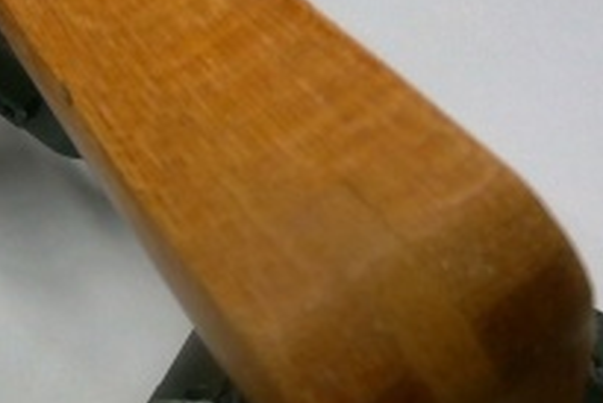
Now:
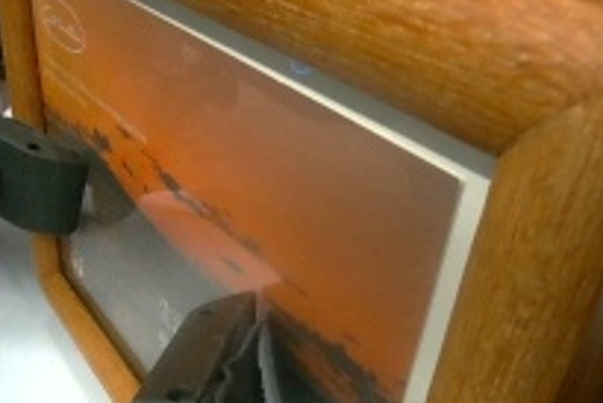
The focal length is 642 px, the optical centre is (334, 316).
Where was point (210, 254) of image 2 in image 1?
hidden
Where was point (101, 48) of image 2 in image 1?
out of view
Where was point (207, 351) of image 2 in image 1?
moved
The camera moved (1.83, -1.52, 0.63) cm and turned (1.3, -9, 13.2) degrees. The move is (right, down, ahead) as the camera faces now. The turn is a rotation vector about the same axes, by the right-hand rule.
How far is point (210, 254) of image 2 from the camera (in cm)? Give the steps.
Match in image 1: hidden, so can't triangulate
Estimated depth ≈ 10.4 cm
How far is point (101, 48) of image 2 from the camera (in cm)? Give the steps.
Match in image 1: out of view, so can't triangulate
Estimated depth ≈ 12.1 cm
